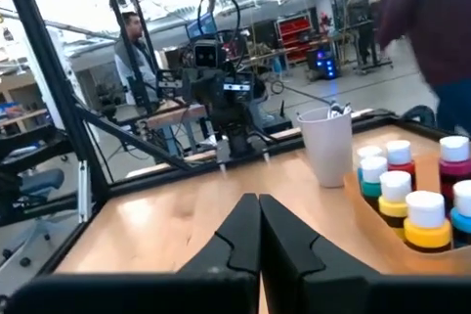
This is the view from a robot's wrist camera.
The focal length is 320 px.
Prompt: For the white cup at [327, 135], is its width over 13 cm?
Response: no

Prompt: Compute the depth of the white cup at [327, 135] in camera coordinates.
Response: From the lens, the white cup at [327, 135] is about 50.4 cm away.

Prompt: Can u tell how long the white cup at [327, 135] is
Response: End to end, the white cup at [327, 135] spans about 14.2 cm.

